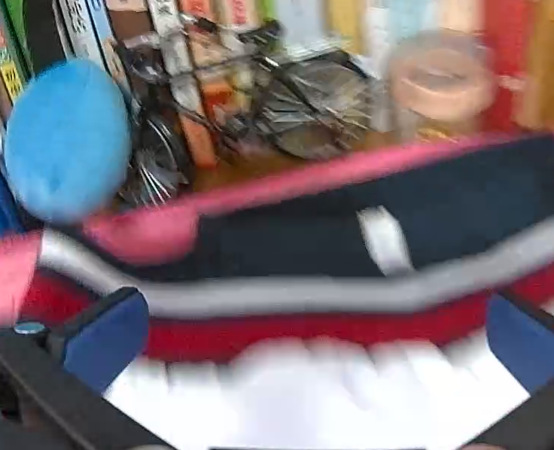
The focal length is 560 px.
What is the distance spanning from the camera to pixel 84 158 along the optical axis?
0.816ft

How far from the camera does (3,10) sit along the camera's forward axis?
0.777 ft

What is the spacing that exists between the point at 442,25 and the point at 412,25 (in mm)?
17

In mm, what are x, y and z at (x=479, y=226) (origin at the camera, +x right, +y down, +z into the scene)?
(79, 2, 211)

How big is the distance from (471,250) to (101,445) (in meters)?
0.171

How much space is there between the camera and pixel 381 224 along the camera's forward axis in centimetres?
22.0

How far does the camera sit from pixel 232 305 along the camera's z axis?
194 mm

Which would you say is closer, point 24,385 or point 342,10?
point 24,385

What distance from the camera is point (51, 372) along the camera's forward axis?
0.277ft

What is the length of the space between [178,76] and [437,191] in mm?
148

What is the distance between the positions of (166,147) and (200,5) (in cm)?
7.6

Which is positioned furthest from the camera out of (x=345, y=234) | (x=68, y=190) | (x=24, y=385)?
(x=68, y=190)

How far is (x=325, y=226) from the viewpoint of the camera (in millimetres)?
217

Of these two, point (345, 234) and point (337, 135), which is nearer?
point (345, 234)

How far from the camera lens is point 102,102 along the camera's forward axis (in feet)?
0.804

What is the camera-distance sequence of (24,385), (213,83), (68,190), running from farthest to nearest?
(213,83) → (68,190) → (24,385)

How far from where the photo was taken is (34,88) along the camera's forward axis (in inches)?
9.39

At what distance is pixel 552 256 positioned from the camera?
7.63 inches

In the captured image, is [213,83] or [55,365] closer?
[55,365]

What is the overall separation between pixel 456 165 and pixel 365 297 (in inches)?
2.85

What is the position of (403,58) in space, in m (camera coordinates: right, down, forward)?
(0.070, -0.092, 0.295)

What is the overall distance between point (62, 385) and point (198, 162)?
0.233 meters

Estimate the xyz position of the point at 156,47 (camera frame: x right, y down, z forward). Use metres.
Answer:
(-0.063, -0.090, 0.275)
